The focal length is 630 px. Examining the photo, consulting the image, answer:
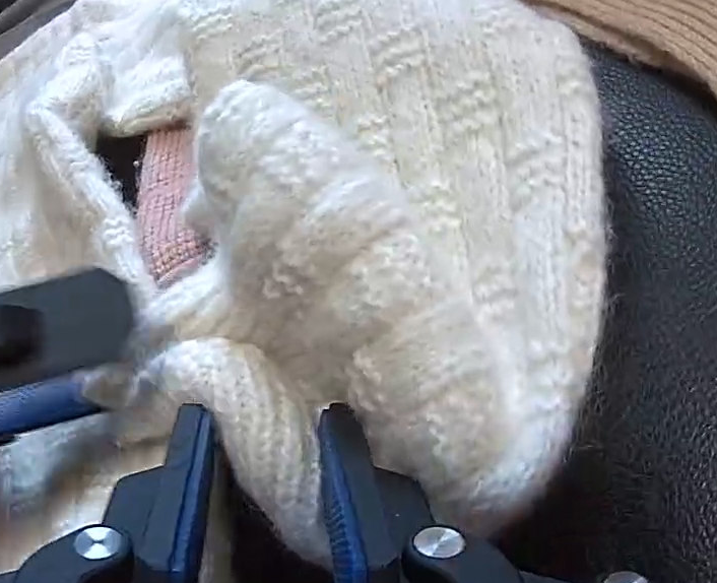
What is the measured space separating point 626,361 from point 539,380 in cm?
3.2

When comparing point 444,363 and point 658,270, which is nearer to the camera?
point 444,363

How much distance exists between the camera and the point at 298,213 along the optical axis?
112 millimetres

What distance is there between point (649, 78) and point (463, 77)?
0.210 ft

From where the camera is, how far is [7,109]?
13.11 inches

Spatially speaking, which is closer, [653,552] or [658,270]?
[653,552]

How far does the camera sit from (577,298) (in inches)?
4.37

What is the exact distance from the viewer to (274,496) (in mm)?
114

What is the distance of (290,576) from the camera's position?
0.133 meters

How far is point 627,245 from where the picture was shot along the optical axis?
13.7cm

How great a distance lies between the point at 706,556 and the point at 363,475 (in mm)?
72

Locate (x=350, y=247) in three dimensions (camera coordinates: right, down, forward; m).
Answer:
(-0.001, -0.008, 0.110)

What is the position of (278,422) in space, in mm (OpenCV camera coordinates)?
(-15, 25, 118)

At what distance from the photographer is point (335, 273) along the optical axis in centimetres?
11.1

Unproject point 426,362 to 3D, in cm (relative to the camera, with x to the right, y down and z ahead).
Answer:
(1.2, 1.2, 10.5)

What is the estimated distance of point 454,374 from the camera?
10.4 cm

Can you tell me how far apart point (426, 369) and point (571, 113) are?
60mm

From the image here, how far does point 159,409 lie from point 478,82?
0.101 m

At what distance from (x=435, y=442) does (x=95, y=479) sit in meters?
0.106

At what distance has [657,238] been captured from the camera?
134 millimetres
